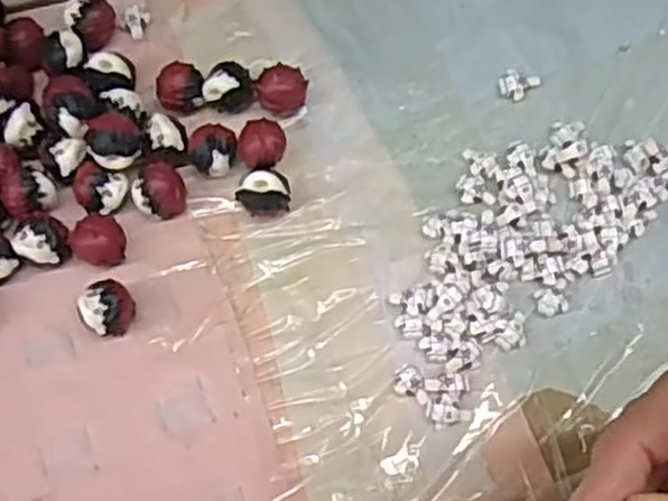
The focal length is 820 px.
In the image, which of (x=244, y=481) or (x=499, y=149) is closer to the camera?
(x=244, y=481)

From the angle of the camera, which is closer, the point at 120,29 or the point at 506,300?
the point at 506,300

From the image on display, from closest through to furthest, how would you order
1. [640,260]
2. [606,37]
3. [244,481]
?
[244,481] < [640,260] < [606,37]

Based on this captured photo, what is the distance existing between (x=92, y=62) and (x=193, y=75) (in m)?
0.041

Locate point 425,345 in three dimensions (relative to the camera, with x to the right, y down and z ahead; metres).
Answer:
(0.034, 0.035, 0.300)

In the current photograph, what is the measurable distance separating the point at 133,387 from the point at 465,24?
208 millimetres

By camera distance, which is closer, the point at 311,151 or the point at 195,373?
the point at 195,373

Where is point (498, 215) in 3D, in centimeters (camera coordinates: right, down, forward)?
(6.4, -1.3, 31.7)

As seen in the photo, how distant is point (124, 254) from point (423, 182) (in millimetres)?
121

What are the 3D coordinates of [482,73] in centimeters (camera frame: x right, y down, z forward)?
(6.3, -7.4, 35.3)

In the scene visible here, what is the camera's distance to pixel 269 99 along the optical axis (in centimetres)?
33.5

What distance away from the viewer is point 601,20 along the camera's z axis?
362 millimetres

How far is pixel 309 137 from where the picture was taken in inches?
13.48

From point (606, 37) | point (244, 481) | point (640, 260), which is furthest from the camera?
point (606, 37)

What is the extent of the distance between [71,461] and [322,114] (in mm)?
169

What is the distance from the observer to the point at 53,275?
321 mm

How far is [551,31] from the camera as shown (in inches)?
14.16

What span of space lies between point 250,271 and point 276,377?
0.144ft

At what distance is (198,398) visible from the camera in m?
0.299

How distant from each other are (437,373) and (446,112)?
4.49 inches

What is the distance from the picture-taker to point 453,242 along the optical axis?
0.313 m

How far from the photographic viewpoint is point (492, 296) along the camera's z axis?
29.9 cm

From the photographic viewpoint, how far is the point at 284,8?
14.60 inches
